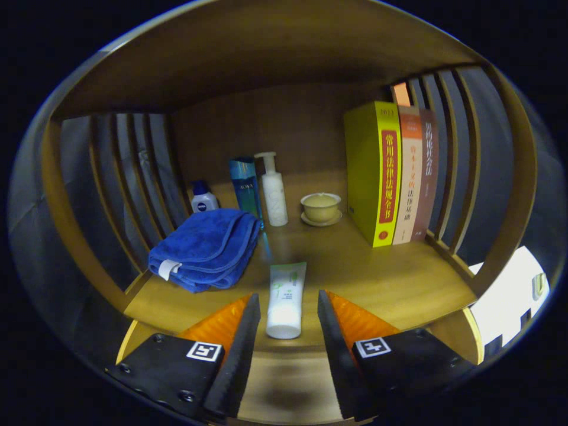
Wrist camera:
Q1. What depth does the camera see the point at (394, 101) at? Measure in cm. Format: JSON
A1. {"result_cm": 33.7}

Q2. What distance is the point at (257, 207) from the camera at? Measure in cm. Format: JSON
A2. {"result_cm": 43.8}

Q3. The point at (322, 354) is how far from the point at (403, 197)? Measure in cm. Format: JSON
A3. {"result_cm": 29.7}

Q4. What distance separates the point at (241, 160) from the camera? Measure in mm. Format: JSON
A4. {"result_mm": 388}

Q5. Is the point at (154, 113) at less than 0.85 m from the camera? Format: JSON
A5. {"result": true}

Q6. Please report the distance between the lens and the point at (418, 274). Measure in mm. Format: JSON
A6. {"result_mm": 241}

